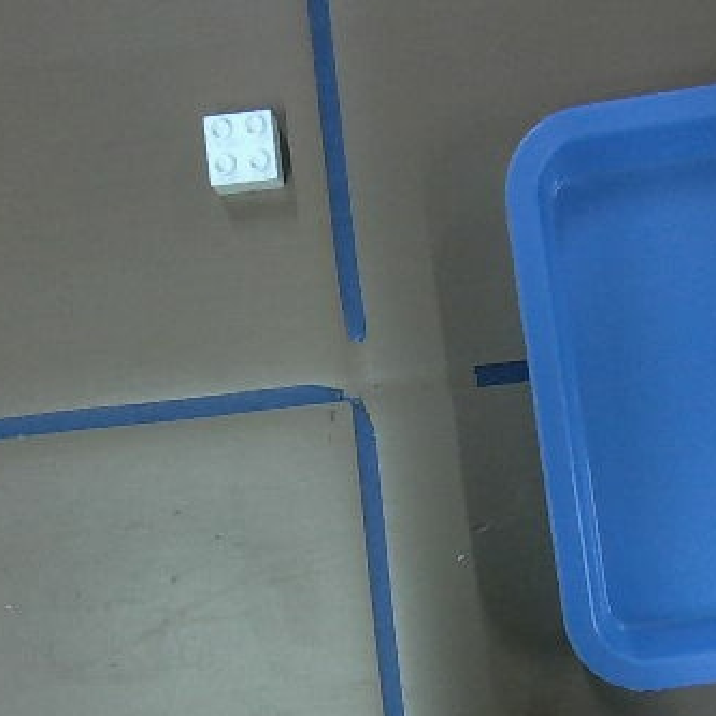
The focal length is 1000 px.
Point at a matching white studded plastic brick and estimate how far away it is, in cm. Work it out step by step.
Pixel: (241, 138)
Endpoints: (238, 113), (247, 190)
Apparent size = √((247 - 238)² + (190 - 113)²) = 78 px
Actual size ≈ 3.5 cm
Distance = focal length · actual size / apparent size = 1000 · 3.5 / 78 = 44.9 cm
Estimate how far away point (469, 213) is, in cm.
47.8
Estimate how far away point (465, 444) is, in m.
0.487
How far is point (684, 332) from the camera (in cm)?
47.6
